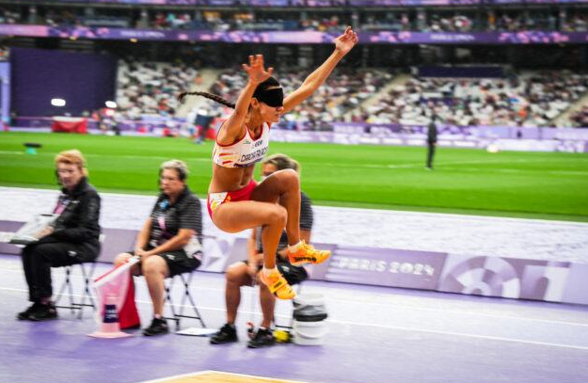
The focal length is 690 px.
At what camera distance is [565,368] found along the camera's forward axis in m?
5.37

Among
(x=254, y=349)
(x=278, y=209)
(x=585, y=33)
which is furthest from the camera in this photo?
(x=585, y=33)

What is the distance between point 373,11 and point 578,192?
95.1 ft

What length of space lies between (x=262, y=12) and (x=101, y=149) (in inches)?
832

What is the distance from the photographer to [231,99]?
42105mm

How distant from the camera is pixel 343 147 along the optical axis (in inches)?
1220

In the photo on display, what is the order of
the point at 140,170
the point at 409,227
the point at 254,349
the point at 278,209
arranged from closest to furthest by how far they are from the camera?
1. the point at 278,209
2. the point at 254,349
3. the point at 409,227
4. the point at 140,170

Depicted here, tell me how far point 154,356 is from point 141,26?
43.1 m

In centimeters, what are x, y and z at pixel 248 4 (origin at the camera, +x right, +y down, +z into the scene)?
(-289, -1196, 4428)

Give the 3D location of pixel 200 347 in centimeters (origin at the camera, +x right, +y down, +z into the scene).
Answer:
(-77, 129, 577)

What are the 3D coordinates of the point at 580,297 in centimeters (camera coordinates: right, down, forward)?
(327, 121, 789)

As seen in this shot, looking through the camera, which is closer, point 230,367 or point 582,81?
point 230,367

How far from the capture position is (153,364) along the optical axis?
5214 mm

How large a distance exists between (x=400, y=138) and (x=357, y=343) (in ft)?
90.2

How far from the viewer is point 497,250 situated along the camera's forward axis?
32.1 ft

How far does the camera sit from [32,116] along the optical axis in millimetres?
40374

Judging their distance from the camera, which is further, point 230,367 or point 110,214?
point 110,214

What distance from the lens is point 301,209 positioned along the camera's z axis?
6205mm

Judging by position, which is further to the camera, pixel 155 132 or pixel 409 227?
pixel 155 132

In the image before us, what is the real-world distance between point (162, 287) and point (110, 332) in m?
0.58

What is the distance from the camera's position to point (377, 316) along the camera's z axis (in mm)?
7053

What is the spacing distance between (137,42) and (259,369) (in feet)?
144

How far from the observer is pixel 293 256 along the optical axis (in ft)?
16.5
